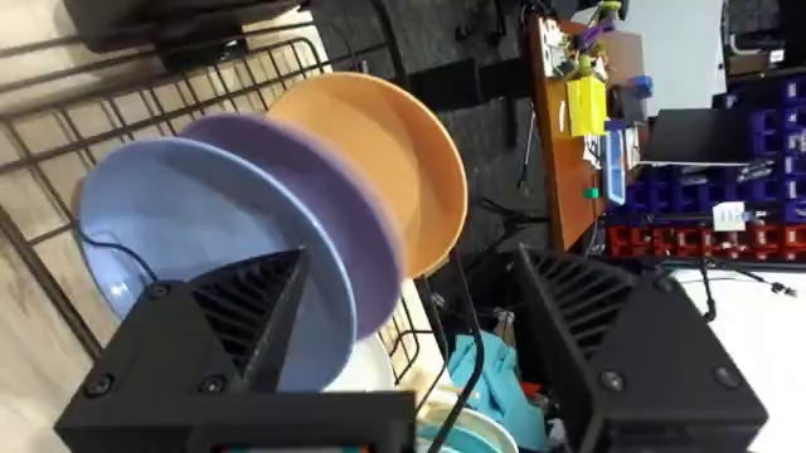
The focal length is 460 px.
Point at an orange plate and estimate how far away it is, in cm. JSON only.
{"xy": [348, 107], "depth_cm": 34.2}
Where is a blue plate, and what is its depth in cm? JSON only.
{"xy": [180, 201], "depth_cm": 25.9}
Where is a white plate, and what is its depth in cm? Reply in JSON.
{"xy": [368, 376], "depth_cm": 43.6}
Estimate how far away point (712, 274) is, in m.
2.035
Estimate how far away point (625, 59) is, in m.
2.341
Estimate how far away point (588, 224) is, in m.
1.635
